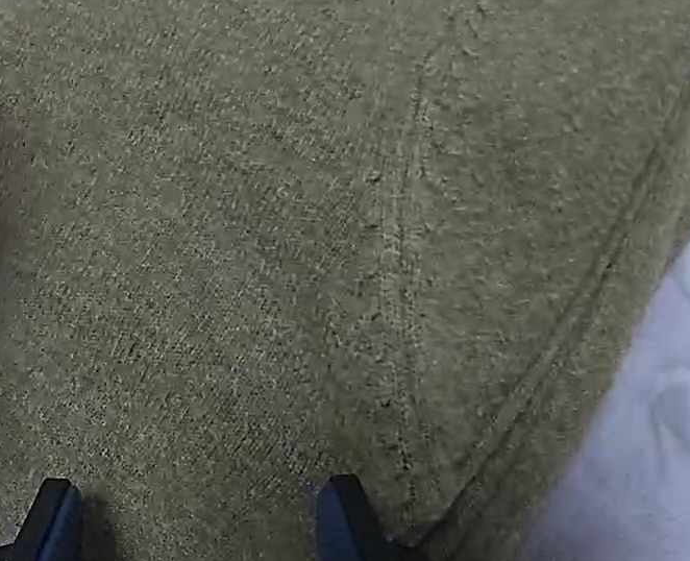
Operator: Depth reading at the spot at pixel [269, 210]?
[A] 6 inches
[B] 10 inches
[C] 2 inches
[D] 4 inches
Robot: [A]
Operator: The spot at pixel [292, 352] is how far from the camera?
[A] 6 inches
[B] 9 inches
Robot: [A]
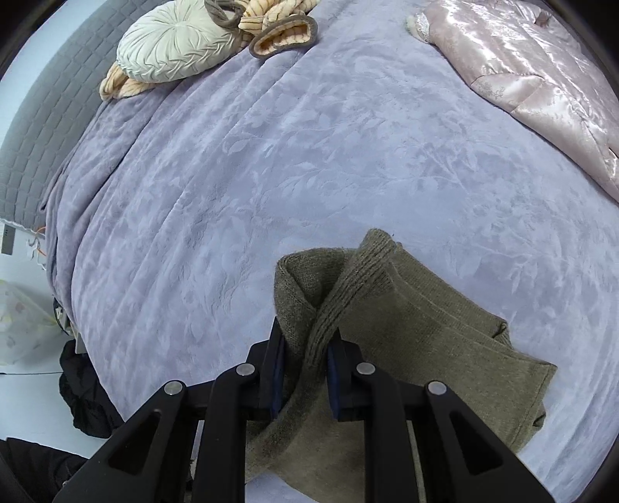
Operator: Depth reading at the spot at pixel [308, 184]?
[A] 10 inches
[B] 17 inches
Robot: [A]
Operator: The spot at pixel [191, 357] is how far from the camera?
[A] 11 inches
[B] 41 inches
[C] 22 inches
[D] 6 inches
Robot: [A]
